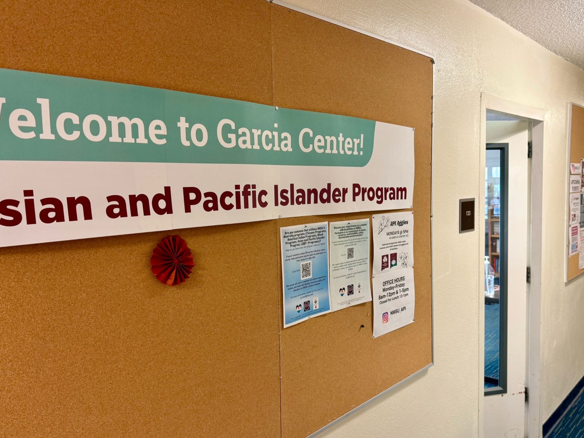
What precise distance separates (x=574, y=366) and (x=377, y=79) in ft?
10.7

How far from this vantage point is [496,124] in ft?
8.90

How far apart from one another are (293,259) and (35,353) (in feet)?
2.22

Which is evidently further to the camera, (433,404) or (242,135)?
(433,404)

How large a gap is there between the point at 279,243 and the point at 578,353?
11.5ft

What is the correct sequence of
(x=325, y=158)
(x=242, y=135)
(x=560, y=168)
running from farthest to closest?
(x=560, y=168)
(x=325, y=158)
(x=242, y=135)

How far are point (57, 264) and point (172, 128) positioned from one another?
38 cm

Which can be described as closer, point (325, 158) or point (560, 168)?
point (325, 158)

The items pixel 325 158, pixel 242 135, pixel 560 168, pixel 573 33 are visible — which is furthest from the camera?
pixel 560 168

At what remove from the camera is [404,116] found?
1478 millimetres

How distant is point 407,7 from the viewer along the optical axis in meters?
1.48

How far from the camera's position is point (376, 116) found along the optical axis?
137cm

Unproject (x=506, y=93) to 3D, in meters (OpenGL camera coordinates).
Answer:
(1.20, 0.70, -2.11)

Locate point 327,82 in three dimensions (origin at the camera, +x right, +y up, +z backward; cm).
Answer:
(11, 44, -121)

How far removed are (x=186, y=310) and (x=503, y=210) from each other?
2.54m

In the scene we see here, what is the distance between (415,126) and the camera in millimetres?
1535

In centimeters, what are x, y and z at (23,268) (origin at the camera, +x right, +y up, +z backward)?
(-52, -10, -72)

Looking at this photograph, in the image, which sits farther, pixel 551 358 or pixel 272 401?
pixel 551 358

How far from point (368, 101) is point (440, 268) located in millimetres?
864

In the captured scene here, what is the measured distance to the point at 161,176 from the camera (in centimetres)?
85

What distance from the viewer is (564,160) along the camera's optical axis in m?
2.78

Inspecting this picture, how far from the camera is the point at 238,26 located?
988 mm

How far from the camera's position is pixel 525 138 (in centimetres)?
256
